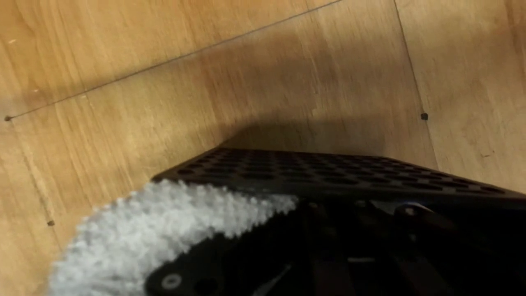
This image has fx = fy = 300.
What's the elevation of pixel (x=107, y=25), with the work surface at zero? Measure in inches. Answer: Its height is 0.0 inches.
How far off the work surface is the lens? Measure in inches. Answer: The camera is at 9.1 inches.
